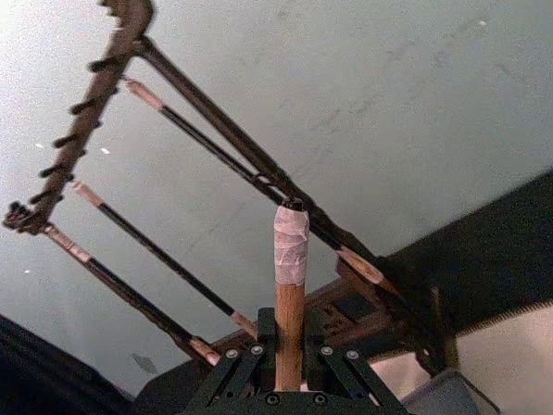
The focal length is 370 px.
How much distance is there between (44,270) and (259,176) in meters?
0.661

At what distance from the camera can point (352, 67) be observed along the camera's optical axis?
13.79 inches

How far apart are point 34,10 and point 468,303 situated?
21.59 inches

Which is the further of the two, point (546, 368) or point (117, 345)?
point (117, 345)

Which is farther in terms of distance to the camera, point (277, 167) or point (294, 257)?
point (277, 167)

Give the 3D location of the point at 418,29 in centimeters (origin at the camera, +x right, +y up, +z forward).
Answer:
(12.5, 15.7, 31.8)

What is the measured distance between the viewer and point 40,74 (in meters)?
0.456

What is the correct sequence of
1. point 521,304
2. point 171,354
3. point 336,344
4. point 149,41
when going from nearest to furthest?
1. point 149,41
2. point 521,304
3. point 336,344
4. point 171,354

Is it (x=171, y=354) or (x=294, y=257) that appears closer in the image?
(x=294, y=257)

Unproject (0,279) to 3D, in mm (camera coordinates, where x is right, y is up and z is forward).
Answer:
(-611, -159, 795)

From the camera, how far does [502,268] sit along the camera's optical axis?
0.315m

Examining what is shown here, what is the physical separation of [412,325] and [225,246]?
32.3 centimetres

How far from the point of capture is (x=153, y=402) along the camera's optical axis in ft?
2.519

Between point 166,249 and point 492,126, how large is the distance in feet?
1.550

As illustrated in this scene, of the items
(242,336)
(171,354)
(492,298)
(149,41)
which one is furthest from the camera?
(171,354)

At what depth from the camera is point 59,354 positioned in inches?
35.93

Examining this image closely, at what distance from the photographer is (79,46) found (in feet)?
1.376

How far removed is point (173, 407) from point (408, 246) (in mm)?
528

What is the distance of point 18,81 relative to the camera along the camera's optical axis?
1.553ft

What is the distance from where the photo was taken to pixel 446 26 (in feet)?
1.021

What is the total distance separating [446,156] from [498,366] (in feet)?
0.665

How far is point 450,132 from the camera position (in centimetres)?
36.1

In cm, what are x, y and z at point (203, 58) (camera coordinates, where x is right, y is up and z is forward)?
(-7.8, 15.9, 38.5)
